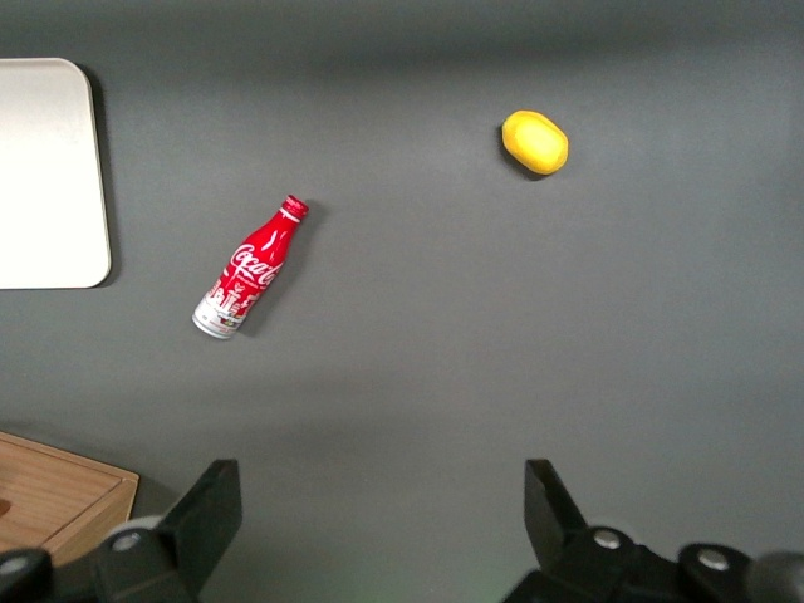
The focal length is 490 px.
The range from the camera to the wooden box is 0.559 m.
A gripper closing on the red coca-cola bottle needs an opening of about 0.051 m.
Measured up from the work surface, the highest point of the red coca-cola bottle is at 0.055 m.
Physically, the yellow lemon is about 0.082 m in length.
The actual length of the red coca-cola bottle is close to 0.190 m.
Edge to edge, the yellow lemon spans 0.054 m.
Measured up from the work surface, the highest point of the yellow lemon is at 0.041 m.
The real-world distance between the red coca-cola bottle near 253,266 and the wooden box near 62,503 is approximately 0.358 m.
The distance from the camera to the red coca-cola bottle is 0.542 m.
